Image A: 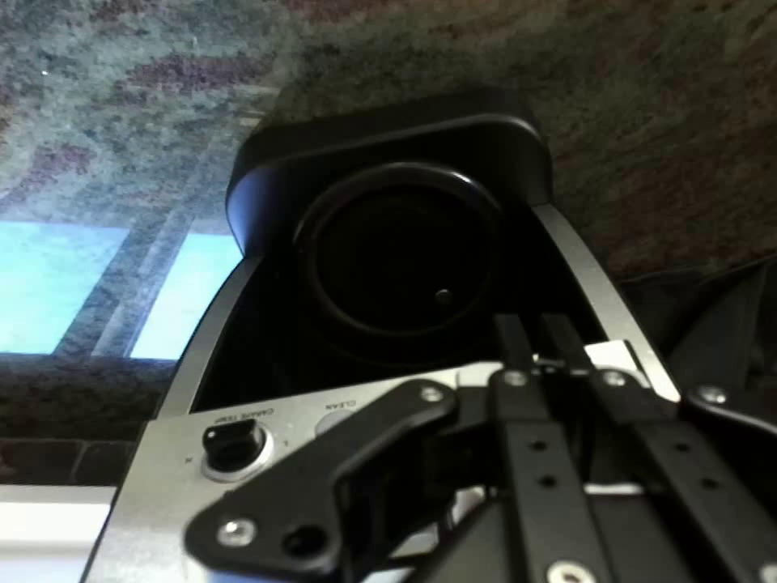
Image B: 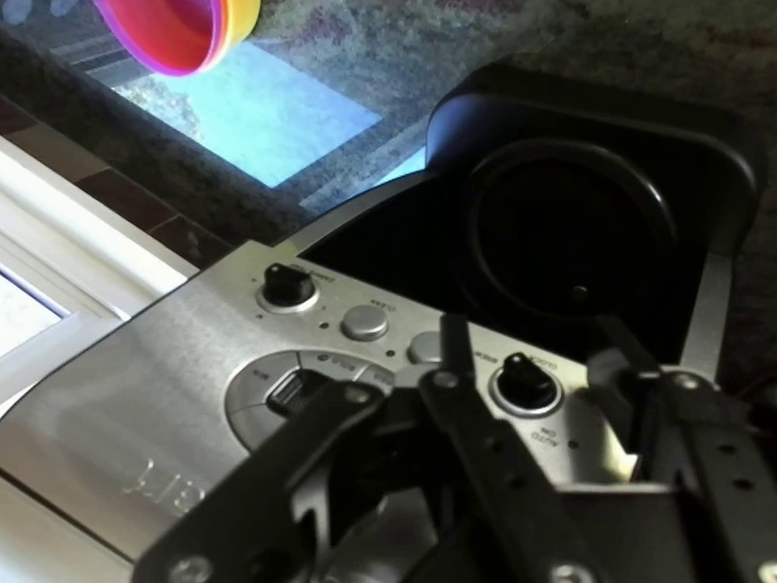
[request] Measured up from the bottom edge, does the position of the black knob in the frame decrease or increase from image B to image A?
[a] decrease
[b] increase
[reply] [a] decrease
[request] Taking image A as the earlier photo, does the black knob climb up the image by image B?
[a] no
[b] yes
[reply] [b] yes
